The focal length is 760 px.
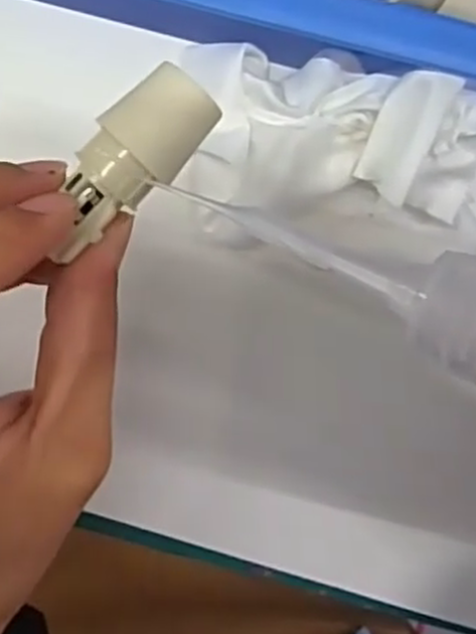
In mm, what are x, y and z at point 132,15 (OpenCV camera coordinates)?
(-37, -106, 252)

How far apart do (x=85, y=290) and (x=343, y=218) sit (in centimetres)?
12.0

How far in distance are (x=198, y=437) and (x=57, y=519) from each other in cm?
8.8

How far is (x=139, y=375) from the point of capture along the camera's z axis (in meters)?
0.267

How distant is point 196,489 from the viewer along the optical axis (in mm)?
272

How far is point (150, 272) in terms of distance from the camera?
0.262m

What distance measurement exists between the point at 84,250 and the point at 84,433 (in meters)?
0.043

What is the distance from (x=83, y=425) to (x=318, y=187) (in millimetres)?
113

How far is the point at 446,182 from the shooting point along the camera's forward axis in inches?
10.10

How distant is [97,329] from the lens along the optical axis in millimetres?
181

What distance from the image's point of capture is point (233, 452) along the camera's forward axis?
0.271 metres

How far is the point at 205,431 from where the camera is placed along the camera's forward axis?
271mm

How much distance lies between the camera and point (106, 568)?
446mm

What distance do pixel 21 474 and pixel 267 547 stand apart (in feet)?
0.385

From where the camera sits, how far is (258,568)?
27.5cm

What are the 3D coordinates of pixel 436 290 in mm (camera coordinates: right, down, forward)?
(33, -5, 134)

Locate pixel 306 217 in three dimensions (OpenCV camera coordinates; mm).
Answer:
(23, -35, 265)
